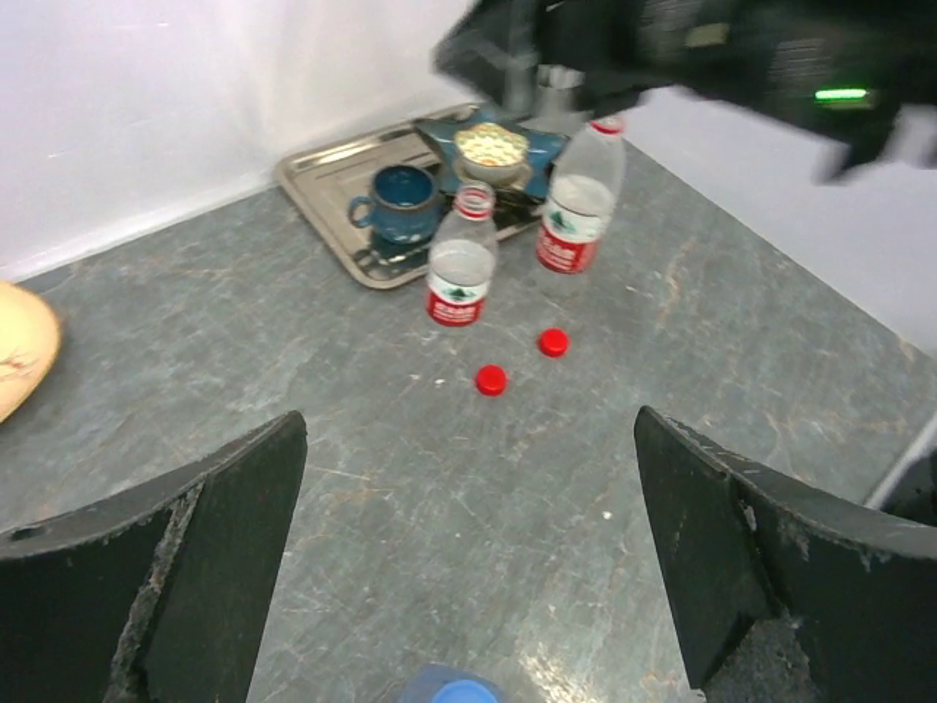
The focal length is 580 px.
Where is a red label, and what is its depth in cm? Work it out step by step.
Location: (567, 257)
Endpoints: (538, 244), (591, 260)
Size in pixels = √((591 − 538)² + (260 − 244)²) = 55 px
Actual size ≈ 6.0 cm
Distance from the camera = focal length × actual size / size in pixels = 580 × 6.0 / 55 = 63.3 cm
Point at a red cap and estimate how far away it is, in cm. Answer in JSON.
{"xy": [489, 380], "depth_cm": 57.4}
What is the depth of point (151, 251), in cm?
63.2
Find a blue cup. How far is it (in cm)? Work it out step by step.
Location: (404, 204)
Endpoints: (383, 238), (414, 167)
Size in pixels = √((414 − 383)² + (238 − 167)²) = 77 px
Actual size ≈ 9.4 cm
Distance from the camera = focal length × actual size / size in pixels = 580 × 9.4 / 77 = 70.8 cm
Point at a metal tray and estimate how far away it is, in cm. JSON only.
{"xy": [319, 179], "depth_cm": 73.3}
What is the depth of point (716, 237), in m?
0.761
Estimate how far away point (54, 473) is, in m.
0.479
